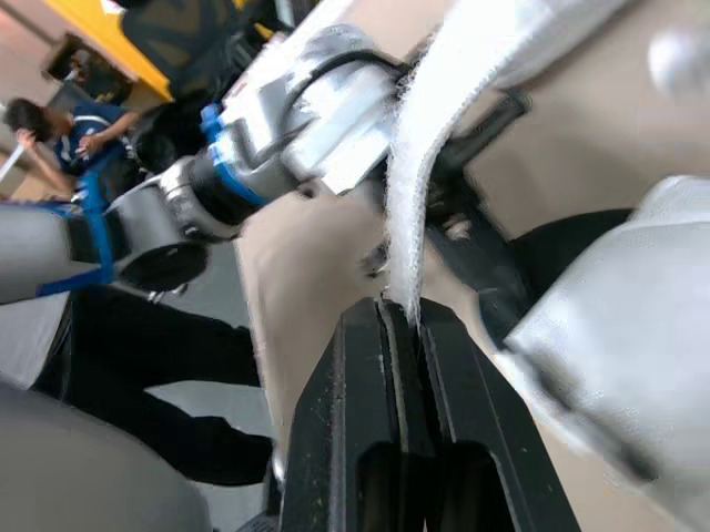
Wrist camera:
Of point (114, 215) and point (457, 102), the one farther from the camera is point (114, 215).
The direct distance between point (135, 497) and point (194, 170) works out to 8.0 inches.
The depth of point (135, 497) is 9.3 inches.
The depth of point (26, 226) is 10.6 inches.
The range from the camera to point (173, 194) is 11.8 inches.
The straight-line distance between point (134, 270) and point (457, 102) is 12.0 inches.
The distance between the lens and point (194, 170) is 11.7 inches.
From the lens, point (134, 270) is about 12.4 inches away.
